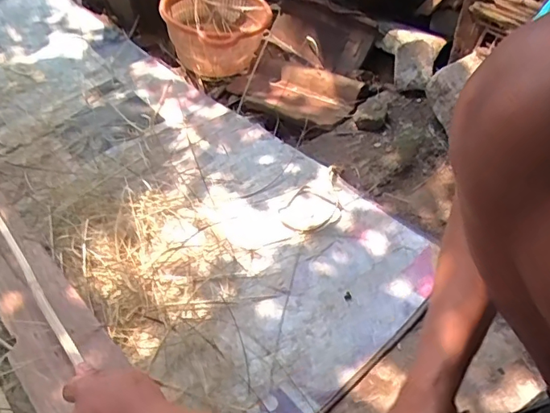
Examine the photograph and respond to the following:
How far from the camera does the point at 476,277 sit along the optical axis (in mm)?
425

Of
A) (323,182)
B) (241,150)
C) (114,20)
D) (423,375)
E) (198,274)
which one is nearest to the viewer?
(423,375)

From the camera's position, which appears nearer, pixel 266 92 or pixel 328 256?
pixel 328 256

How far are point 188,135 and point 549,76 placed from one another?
0.868 meters

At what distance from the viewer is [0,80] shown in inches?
46.52

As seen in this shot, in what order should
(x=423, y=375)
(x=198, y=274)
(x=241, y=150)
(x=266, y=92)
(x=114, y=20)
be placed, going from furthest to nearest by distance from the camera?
(x=114, y=20) → (x=266, y=92) → (x=241, y=150) → (x=198, y=274) → (x=423, y=375)

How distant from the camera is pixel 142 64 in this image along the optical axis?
1.231 metres

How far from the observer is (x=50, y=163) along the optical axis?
99.4 cm

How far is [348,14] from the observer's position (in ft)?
3.779

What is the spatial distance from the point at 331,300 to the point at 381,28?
0.688 meters

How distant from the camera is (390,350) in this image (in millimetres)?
673

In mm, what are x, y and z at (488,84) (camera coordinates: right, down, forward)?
(113, -64, 269)

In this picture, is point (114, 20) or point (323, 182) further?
point (114, 20)

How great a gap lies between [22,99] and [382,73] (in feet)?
2.668

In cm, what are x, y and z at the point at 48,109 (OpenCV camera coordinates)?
(-50.5, -21.7, 110.9)

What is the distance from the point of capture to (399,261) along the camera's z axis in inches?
30.59

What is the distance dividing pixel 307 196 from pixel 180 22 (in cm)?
61.8

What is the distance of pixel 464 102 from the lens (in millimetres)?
282

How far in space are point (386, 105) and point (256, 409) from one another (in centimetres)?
63.5

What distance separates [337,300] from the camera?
0.724 meters

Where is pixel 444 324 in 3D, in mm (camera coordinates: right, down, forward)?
(141, 98, 426)

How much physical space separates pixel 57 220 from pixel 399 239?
22.51 inches

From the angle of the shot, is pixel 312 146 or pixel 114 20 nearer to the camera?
pixel 312 146
